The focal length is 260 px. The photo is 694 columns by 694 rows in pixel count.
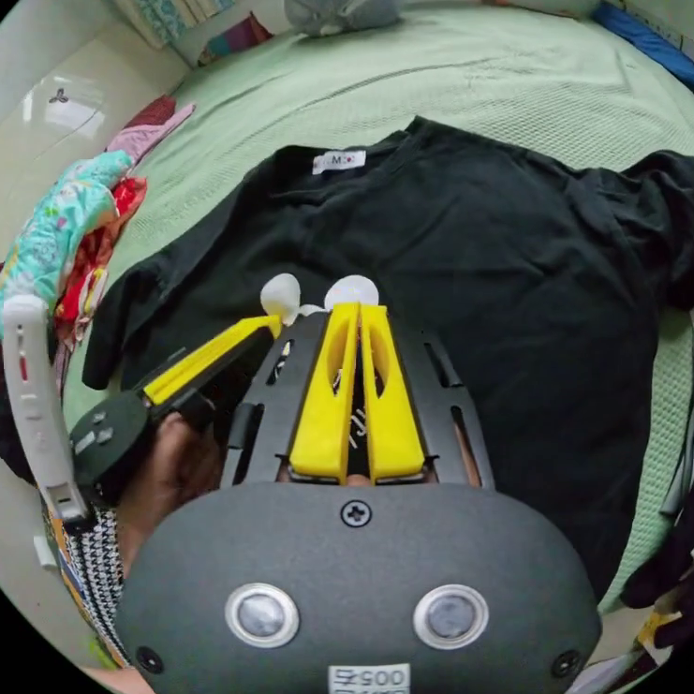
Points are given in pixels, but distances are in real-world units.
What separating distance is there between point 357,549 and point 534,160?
355 mm

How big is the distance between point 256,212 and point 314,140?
0.152 meters

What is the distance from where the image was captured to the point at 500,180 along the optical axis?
0.684 feet

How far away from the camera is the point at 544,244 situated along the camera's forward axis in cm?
18.3

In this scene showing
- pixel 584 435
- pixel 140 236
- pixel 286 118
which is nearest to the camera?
pixel 584 435

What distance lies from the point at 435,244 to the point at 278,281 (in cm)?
16.5

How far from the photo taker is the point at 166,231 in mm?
385

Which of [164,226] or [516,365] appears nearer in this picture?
[516,365]

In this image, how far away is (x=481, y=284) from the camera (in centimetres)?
20.1

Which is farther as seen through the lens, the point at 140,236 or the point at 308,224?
the point at 140,236

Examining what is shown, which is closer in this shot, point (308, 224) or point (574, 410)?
point (574, 410)

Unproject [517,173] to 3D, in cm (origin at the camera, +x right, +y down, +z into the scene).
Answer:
(18.4, -18.2, 20.3)

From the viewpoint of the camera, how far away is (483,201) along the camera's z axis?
0.212 meters

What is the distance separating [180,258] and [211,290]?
100 mm

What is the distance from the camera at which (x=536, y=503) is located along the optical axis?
0.151m

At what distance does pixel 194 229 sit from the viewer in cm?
32.8

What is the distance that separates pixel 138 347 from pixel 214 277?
0.169 metres

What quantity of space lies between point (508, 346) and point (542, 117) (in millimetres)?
334

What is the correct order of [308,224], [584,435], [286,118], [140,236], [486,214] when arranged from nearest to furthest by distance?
[584,435], [486,214], [308,224], [286,118], [140,236]

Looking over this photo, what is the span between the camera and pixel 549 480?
0.151 metres

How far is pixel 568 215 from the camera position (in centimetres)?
17.6

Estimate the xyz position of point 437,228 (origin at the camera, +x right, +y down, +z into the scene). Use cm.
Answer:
(8.7, -11.3, 22.4)

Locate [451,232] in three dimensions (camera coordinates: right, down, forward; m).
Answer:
(0.099, -0.107, 0.218)
